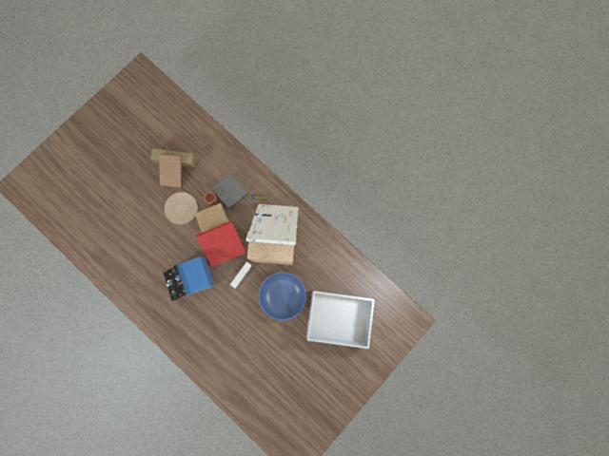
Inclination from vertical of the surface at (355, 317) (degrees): 90
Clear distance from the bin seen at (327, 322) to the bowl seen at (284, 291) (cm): 2
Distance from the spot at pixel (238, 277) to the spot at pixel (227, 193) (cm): 27
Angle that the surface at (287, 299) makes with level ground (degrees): 1
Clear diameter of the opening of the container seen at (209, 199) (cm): 3
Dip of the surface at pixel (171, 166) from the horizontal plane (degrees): 31
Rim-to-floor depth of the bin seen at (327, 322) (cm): 8
